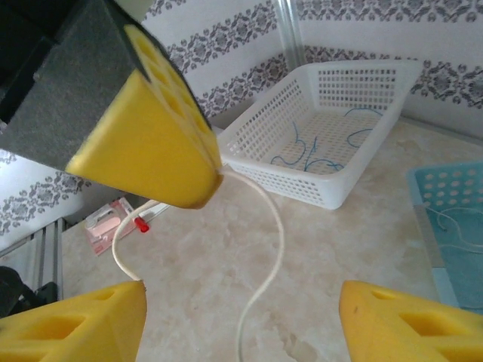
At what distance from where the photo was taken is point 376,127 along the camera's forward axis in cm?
42.1

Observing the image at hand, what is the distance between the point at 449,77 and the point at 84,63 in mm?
596

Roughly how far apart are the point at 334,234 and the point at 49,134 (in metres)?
0.409

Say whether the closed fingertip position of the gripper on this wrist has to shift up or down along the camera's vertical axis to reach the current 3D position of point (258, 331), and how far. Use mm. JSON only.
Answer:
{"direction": "down", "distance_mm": 147}

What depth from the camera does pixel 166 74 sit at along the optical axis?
0.360 feet

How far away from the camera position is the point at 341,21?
2.083 feet

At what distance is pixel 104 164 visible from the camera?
8.3cm

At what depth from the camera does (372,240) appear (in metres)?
0.409

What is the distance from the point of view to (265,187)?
534 millimetres

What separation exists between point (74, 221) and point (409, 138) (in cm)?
77.0

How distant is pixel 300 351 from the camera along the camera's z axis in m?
0.333

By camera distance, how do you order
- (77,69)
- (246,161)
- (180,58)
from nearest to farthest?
(77,69), (246,161), (180,58)

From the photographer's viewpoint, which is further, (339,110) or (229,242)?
(339,110)

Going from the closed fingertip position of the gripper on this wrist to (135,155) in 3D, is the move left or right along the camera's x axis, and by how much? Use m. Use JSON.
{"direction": "left", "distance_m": 0.031}

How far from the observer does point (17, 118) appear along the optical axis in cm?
9.1

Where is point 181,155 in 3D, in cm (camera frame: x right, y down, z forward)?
(-1.8, -0.8, 8.8)

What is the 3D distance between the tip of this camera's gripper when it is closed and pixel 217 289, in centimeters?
35.6

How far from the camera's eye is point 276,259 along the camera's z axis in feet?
1.427

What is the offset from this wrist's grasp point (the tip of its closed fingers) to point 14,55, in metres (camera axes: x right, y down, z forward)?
(-0.076, -0.078, 0.005)

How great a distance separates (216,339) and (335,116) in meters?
0.506

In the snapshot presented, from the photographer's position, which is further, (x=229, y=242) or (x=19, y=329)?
(x=229, y=242)

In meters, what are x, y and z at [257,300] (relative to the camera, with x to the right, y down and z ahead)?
(0.021, 0.156, 0.396)

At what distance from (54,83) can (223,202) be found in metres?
0.487

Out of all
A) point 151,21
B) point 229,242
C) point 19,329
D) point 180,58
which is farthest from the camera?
point 180,58

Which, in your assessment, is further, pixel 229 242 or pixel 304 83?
pixel 304 83

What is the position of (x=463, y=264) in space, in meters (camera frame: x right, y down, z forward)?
(0.259, 0.094, 0.343)

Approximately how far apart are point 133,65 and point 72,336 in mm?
67
